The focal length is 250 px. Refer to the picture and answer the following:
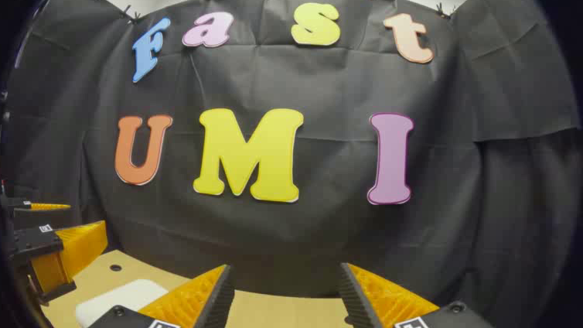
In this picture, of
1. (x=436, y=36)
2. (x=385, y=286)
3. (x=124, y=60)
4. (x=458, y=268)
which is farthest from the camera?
(x=124, y=60)

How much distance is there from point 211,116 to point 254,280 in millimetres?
654

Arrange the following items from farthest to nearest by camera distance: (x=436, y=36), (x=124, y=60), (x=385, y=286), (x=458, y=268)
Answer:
(x=124, y=60)
(x=436, y=36)
(x=458, y=268)
(x=385, y=286)

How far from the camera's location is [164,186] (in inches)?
32.02

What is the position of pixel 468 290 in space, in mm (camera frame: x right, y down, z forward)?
(682, 544, 612)

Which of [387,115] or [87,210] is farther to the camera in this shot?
[87,210]

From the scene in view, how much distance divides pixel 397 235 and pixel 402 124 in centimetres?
39.9

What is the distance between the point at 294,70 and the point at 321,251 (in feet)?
2.27

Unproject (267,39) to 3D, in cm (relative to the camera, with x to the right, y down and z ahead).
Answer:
(-9.2, -56.1, 84.7)

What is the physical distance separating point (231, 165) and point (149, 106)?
1.716 ft

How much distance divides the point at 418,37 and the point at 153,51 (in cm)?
126.4

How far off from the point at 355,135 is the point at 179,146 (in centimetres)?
61.8

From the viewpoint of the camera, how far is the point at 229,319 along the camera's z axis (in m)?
0.52

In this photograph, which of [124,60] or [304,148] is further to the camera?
[124,60]

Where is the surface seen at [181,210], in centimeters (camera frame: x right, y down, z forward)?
(-38.7, 18.6, 77.7)

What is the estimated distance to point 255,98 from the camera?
80.2 centimetres

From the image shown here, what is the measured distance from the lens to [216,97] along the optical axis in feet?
2.71

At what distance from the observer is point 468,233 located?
0.68 meters

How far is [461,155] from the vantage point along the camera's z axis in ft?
2.40

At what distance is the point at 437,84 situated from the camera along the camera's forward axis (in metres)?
0.75

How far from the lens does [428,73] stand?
0.76 m

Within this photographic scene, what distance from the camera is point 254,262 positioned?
2.317 feet

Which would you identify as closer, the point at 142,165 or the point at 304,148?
the point at 304,148
